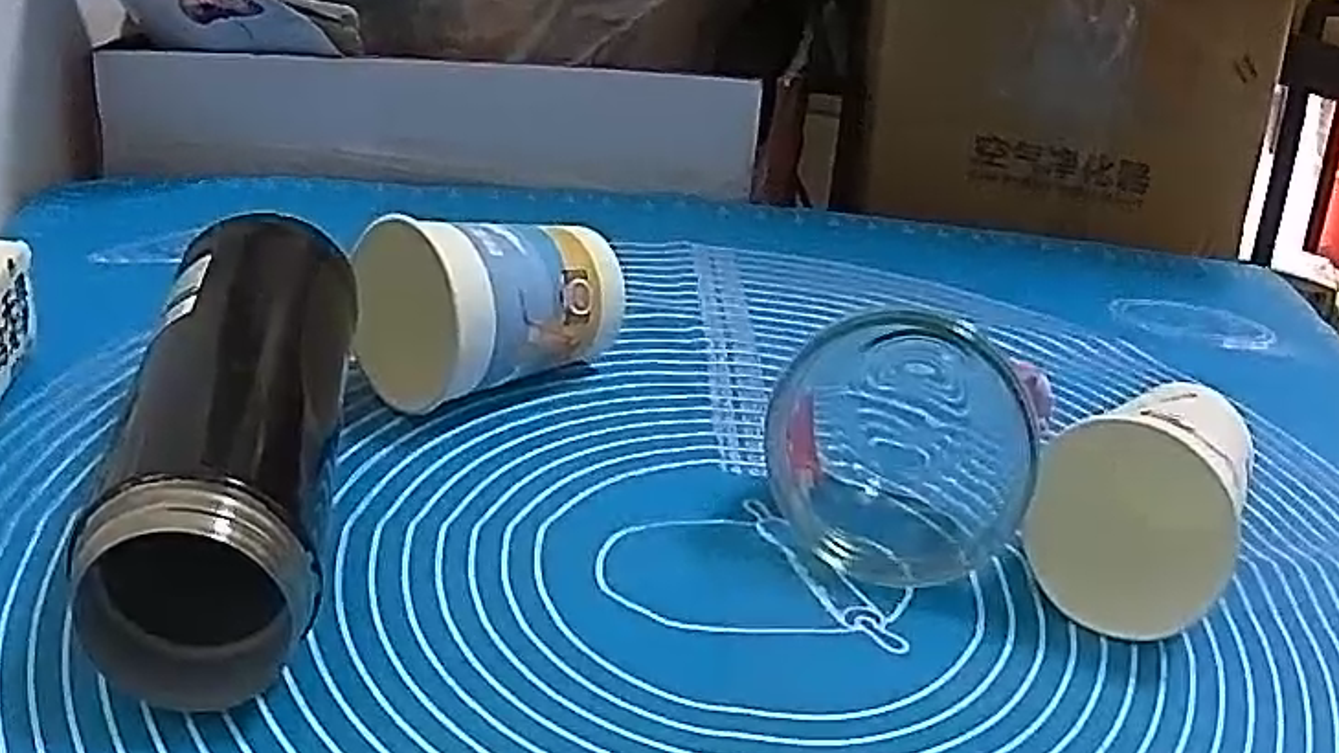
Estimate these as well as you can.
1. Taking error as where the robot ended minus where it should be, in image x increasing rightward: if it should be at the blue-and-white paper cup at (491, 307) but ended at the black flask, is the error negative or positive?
negative
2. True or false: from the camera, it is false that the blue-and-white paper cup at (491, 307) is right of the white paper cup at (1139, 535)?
true
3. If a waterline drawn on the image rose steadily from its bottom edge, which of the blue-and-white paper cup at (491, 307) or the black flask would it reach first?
the black flask
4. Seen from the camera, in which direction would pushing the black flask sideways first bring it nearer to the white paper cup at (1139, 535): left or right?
right
